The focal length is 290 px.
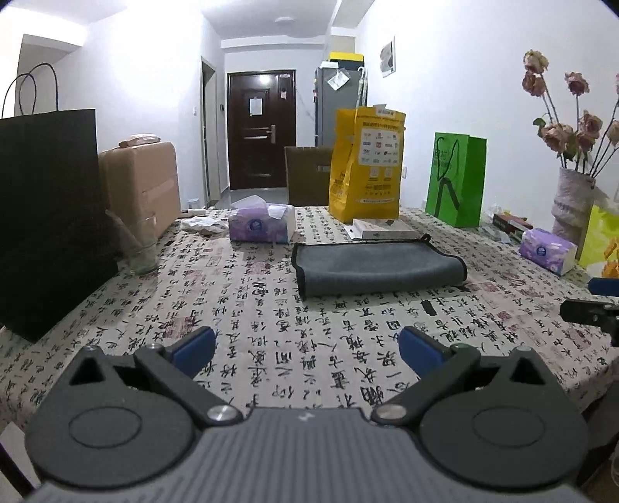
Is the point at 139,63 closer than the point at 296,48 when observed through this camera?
Yes

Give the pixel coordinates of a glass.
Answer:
[141,247]

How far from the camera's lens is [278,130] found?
4453 millimetres

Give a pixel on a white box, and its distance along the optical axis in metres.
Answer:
(382, 231), 0.640 metres

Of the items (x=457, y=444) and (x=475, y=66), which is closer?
(x=457, y=444)

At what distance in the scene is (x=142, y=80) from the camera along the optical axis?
211.5 centimetres

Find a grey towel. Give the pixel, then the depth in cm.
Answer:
[377, 266], 47.6 cm

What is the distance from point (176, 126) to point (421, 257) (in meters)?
2.805

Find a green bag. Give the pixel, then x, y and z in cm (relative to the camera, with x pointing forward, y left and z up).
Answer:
(457,178), at (72.1, -42.2, 22.6)

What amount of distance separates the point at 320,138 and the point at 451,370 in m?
3.345

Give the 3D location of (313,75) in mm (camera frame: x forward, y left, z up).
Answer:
(4083, -99, 3004)

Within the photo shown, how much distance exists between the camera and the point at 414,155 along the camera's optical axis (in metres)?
1.881

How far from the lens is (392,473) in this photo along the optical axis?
0.040m

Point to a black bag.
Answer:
(46, 216)

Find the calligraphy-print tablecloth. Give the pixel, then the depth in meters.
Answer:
(270, 329), 0.355 meters

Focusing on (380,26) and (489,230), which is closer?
(489,230)

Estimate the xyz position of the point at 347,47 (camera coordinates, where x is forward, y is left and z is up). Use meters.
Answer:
(3.081, -0.528, 2.808)

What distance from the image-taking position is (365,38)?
8.569 ft

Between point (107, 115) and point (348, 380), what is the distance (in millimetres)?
2749

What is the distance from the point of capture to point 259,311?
0.391 meters

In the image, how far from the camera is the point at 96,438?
1.55 inches

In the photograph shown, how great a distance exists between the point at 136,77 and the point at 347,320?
3013 mm

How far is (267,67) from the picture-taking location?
13.152 ft
